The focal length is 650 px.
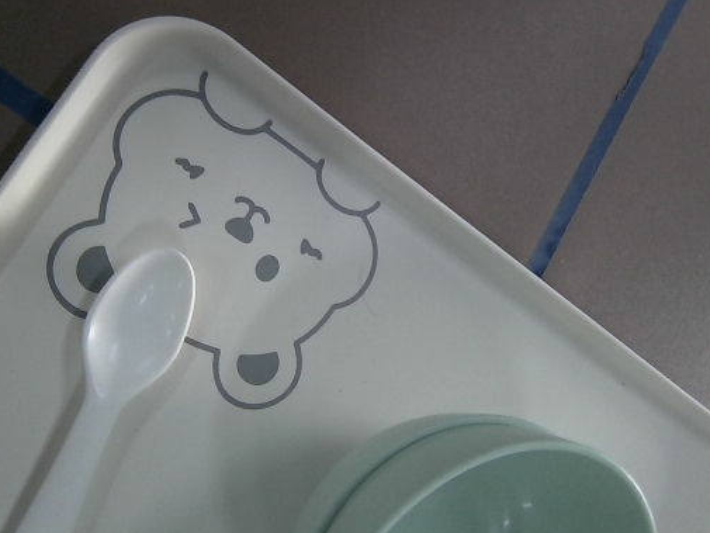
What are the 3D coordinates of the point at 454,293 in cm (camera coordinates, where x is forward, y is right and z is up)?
(28.5, 4.3, -1.2)

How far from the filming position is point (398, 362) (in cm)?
27.5

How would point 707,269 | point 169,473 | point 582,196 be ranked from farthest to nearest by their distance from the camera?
point 707,269
point 582,196
point 169,473

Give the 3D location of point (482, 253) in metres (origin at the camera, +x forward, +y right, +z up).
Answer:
(0.287, 0.056, 0.006)

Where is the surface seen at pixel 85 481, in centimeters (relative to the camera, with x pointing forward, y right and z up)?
(22.4, -9.3, -7.4)

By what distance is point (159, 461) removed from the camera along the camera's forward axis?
0.780 ft

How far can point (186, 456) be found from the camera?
0.241 metres

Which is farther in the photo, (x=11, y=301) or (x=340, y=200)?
(x=340, y=200)

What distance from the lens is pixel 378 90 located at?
0.891 ft

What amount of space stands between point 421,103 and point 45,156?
0.150 m

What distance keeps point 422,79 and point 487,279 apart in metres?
0.091

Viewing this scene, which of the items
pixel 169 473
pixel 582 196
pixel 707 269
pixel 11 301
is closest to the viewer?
pixel 11 301

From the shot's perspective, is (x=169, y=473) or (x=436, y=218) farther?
(x=436, y=218)

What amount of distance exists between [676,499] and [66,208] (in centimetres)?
31.9

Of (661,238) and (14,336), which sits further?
(661,238)

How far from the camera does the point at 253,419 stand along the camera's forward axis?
25.1cm

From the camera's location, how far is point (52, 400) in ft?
0.735

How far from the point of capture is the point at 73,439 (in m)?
0.221

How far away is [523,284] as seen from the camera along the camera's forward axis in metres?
0.295

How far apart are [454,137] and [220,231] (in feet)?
0.365

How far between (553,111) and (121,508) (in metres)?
0.247

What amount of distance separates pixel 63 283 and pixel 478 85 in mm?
189

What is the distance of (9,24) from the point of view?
0.721 ft
